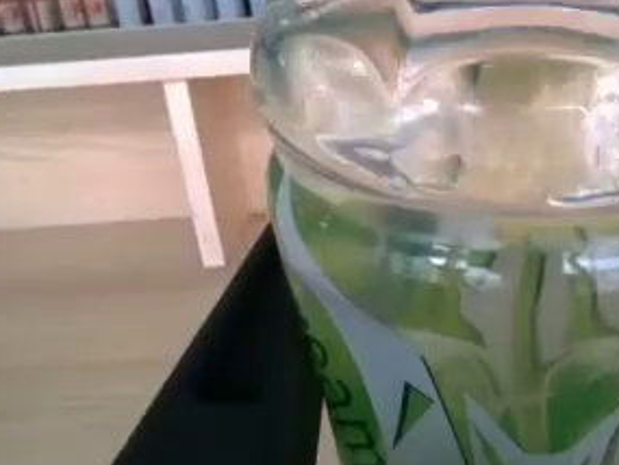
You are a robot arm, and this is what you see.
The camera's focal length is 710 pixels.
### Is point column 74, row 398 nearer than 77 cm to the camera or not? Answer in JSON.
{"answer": true}

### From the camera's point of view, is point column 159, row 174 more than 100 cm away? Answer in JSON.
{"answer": false}

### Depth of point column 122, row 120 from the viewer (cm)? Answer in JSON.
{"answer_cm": 63.5}

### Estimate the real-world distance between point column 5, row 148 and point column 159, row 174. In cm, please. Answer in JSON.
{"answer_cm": 13.1}

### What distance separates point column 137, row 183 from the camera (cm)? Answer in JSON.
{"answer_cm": 66.1}

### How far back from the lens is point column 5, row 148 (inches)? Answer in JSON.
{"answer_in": 26.4}

